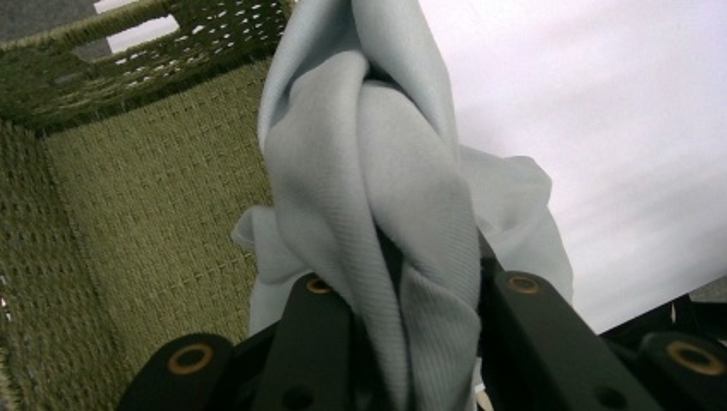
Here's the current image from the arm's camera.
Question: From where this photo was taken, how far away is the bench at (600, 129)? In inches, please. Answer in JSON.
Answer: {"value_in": 15.7}

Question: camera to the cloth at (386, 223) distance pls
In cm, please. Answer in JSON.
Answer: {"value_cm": 7.2}

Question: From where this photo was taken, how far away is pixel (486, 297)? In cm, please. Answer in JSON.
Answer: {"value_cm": 7.8}

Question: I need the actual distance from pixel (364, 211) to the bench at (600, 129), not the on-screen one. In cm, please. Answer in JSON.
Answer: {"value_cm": 42.5}

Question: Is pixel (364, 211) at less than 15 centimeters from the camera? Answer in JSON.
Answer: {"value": true}

